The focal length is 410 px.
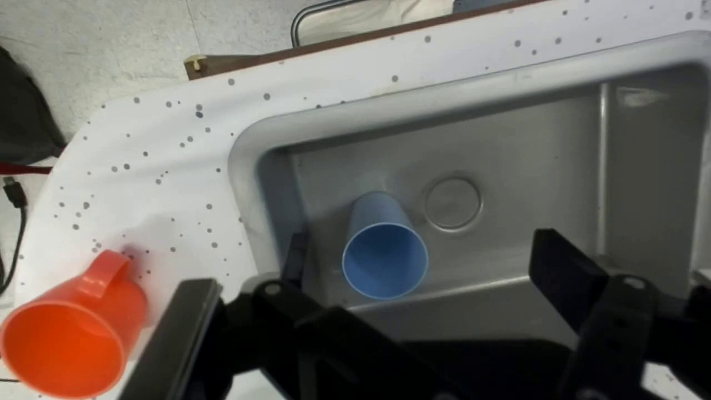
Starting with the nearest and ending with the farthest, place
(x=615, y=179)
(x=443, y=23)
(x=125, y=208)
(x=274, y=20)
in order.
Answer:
(x=443, y=23)
(x=125, y=208)
(x=615, y=179)
(x=274, y=20)

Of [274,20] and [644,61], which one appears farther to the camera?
[274,20]

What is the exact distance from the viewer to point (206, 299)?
4.19 inches

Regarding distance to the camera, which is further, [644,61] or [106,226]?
[106,226]

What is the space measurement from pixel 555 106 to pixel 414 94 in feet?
0.363

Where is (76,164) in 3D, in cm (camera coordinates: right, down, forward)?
(-14.2, -1.8, 20.9)

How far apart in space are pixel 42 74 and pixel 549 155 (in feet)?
2.701

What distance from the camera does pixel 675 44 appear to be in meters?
0.184

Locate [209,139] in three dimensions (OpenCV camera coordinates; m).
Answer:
(-0.073, -0.031, 0.205)

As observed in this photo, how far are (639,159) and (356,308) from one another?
0.198m

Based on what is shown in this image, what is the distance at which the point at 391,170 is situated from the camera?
0.264m

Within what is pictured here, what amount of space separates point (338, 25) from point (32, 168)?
0.713 metres

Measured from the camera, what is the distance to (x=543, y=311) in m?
0.268

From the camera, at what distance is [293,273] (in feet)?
0.408

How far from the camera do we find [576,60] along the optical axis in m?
0.189

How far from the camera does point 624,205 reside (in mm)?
248

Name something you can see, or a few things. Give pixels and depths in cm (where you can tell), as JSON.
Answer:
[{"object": "bench", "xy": [178, 216], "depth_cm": 22.0}, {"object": "orange mug", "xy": [66, 344], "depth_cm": 22.1}, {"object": "sink", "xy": [517, 166], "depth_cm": 26.7}, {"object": "blue cup", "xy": [385, 253]}]

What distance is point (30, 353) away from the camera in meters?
0.204
